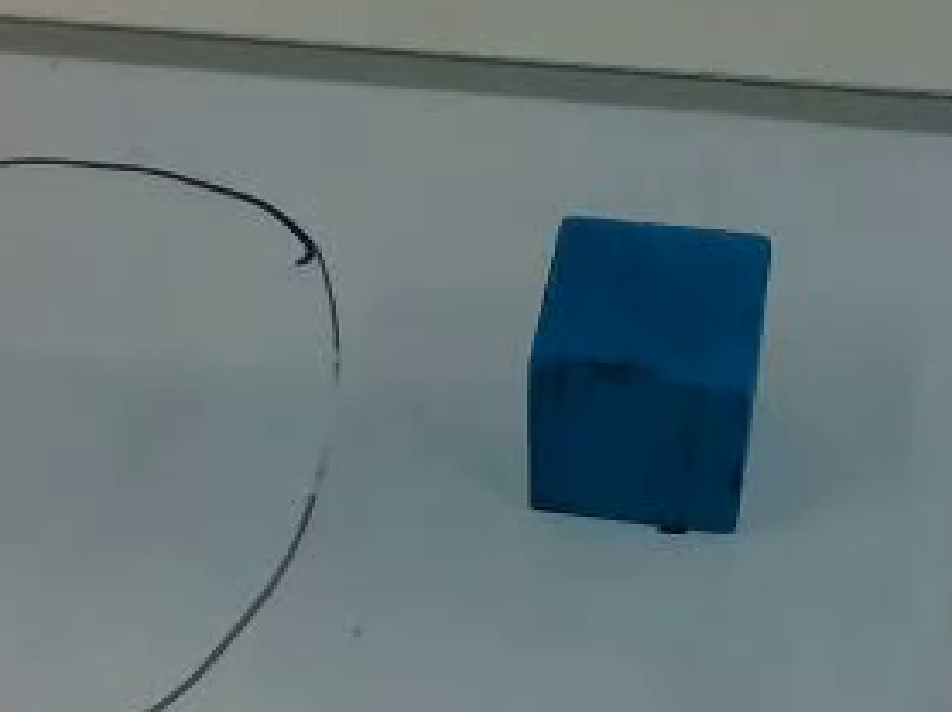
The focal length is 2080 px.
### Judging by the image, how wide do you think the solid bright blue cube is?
About 0.049 meters

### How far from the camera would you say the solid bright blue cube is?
About 0.465 meters

